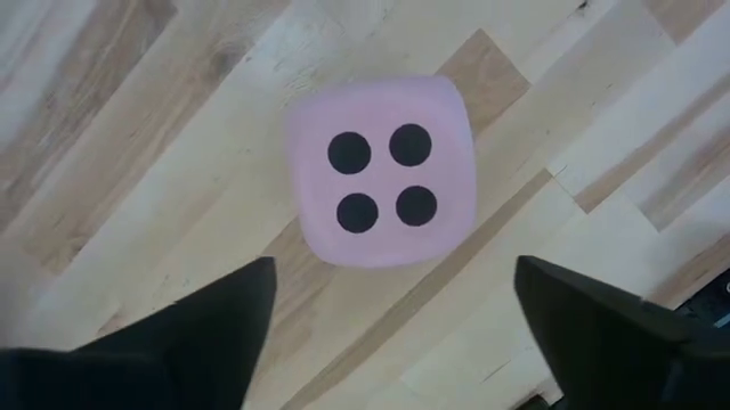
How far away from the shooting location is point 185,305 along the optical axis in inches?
2.87

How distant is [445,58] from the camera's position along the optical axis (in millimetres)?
216

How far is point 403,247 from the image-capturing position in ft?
0.524

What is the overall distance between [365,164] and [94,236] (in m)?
0.205

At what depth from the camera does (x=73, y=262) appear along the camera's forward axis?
0.806ft

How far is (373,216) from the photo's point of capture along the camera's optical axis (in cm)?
15.6

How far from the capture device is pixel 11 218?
0.238 m

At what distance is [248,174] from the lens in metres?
0.232

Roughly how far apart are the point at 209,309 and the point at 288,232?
0.171m

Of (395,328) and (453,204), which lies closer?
(453,204)

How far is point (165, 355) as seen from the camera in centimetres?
5.6

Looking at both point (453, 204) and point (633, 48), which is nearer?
point (453, 204)

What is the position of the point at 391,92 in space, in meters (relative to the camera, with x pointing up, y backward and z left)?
(0.046, -0.147, -0.010)

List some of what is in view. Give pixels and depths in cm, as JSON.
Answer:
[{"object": "pink die", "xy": [379, 171], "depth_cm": 15.2}]

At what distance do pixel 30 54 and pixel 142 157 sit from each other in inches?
3.29

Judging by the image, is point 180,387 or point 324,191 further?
point 324,191

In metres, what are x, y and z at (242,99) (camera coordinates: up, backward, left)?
(0.066, -0.222, 0.075)

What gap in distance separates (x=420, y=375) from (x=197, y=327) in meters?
0.235
